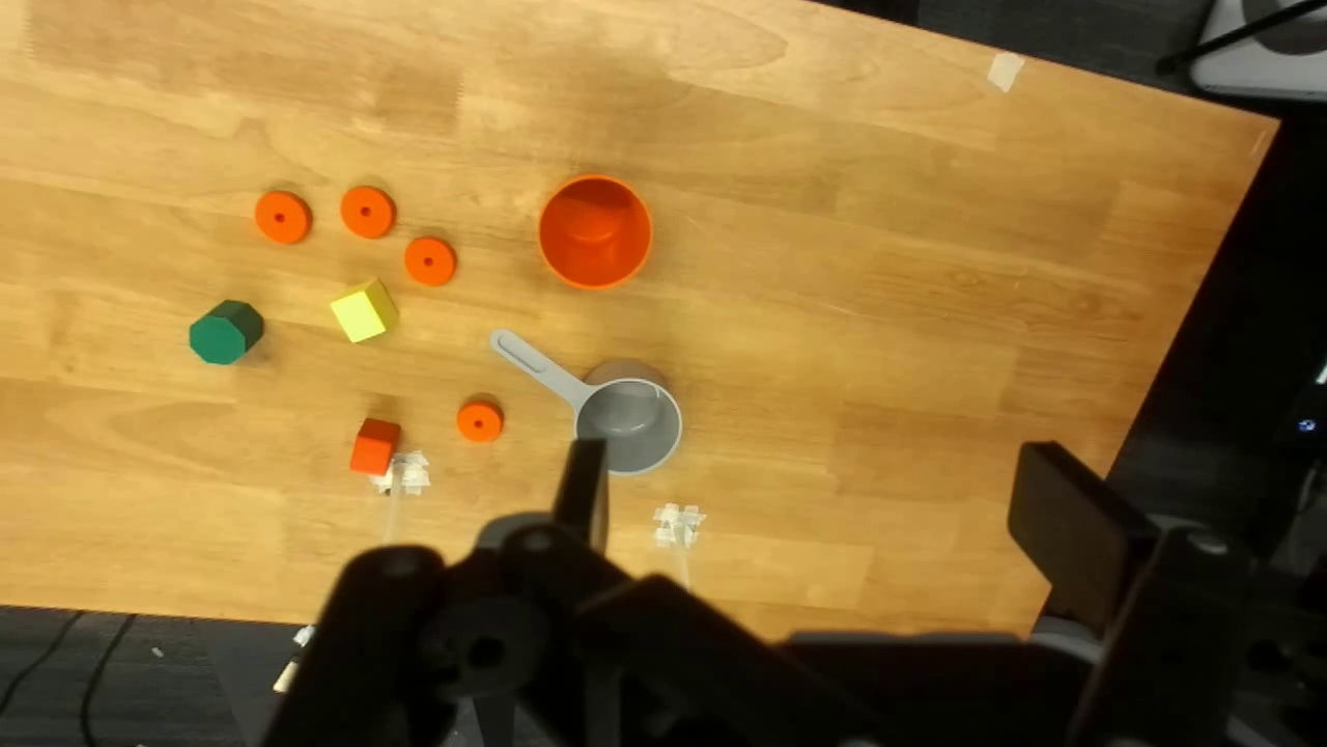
[request] What width must the gripper clear to close on the green block, in cm? Digits only.
[reply] 4.9
[request] How much is the width of the yellow cube, in cm? Digits only.
[reply] 4.0
[request] Find the distance between the green block and the camera. Answer in cm. Digits only.
[reply] 54.6
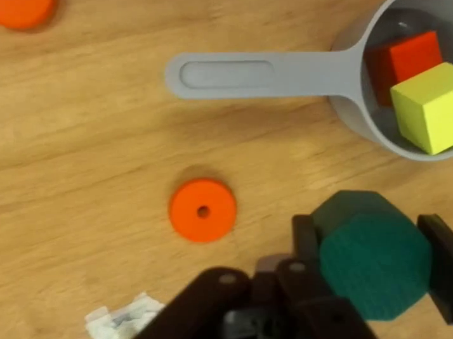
[request] What width must the gripper clear to close on the orange disc at (204, 203), in cm? Digits only.
[reply] 3.7
[request] Find the distance between the red block and the camera. Answer in cm. Digits only.
[reply] 24.3
